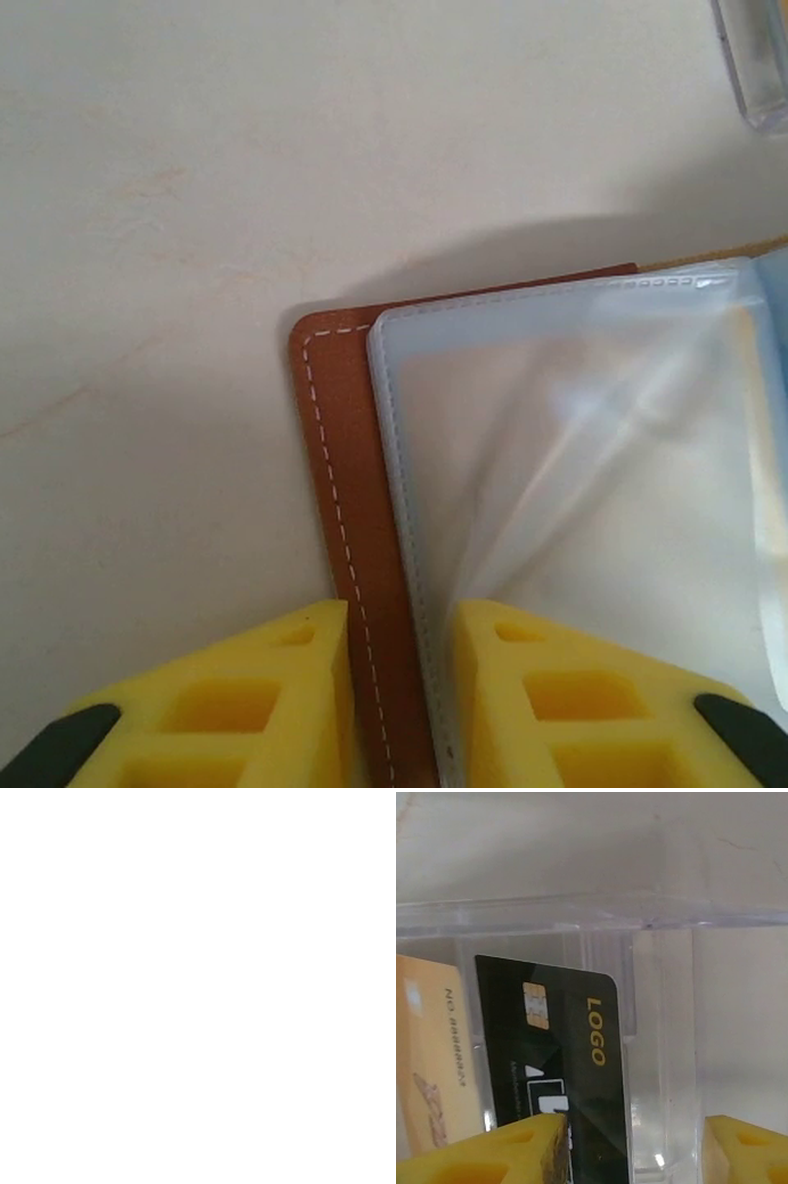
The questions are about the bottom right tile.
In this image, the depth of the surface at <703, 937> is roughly 140 millimeters.
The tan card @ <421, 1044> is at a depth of 128 millimeters.
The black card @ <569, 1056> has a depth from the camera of 104 millimeters.
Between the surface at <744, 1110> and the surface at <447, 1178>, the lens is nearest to the surface at <447, 1178>.
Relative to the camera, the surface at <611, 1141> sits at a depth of 104 millimeters.
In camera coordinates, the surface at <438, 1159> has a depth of 74 millimeters.
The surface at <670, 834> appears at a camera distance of 133 millimeters.
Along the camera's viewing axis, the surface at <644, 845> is 134 millimeters out.
